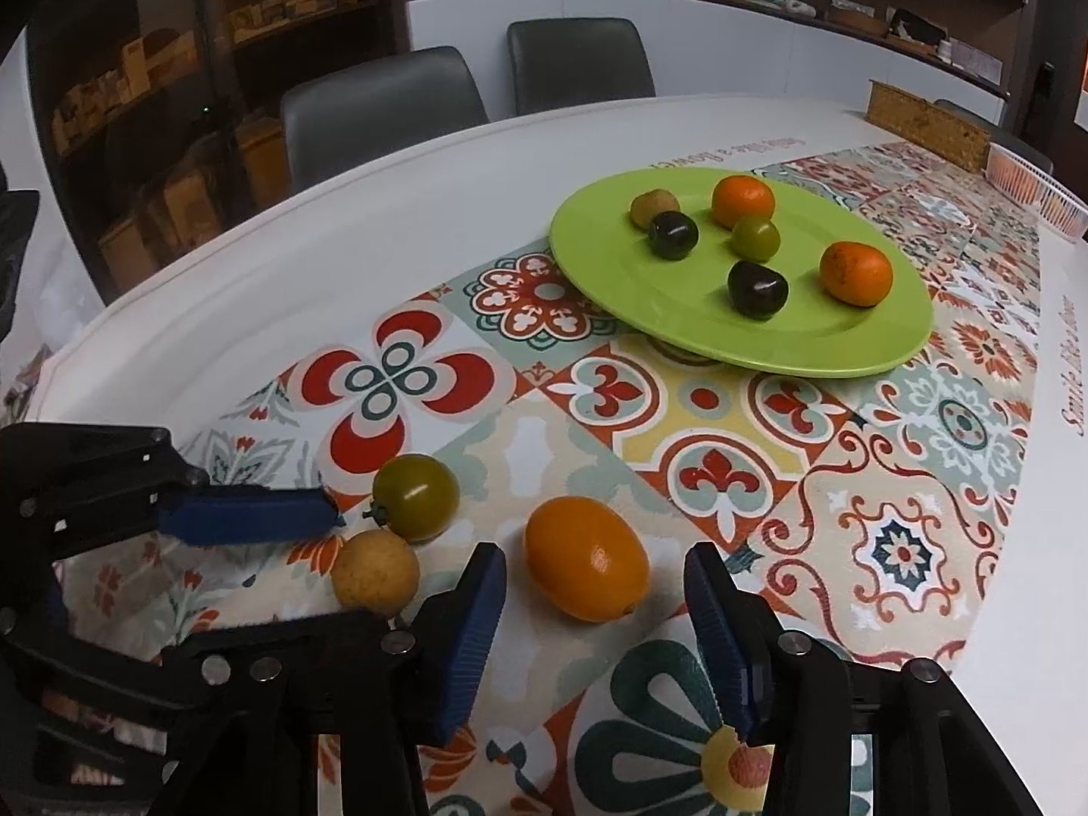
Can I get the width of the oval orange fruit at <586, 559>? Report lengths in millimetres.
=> 37
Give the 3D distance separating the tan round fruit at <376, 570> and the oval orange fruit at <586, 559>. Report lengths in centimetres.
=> 5.8
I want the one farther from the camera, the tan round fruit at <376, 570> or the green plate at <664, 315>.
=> green plate
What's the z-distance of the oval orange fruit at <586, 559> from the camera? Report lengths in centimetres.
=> 11.3
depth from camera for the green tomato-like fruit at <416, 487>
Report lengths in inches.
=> 5.1
